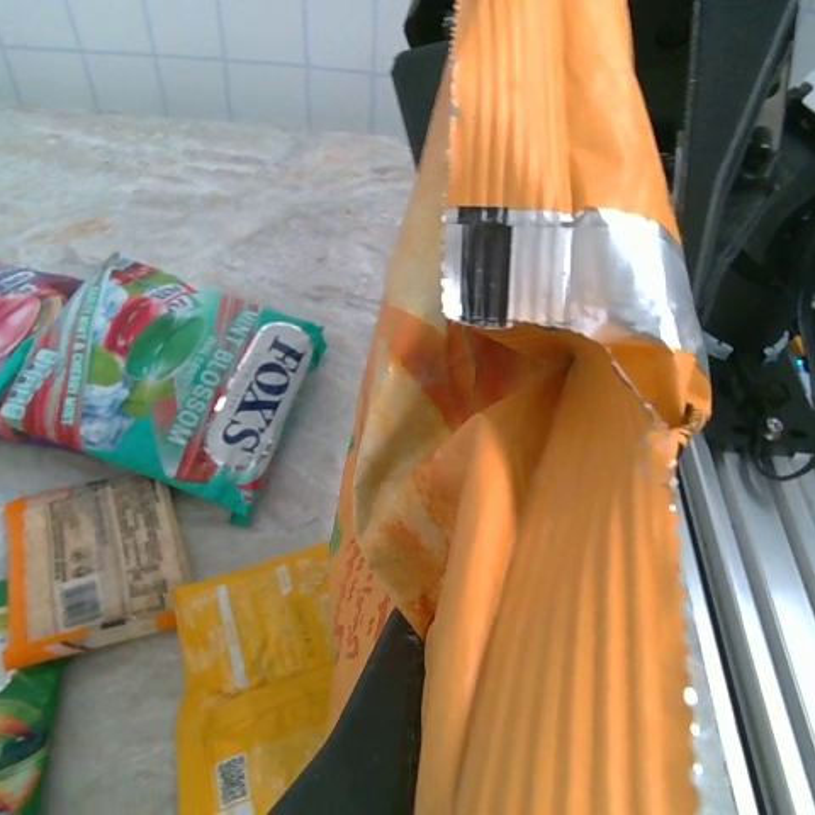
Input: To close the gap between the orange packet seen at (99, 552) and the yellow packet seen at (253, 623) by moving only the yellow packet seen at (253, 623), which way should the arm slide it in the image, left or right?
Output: Left
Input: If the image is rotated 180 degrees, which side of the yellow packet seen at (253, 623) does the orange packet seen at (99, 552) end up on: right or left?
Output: Right
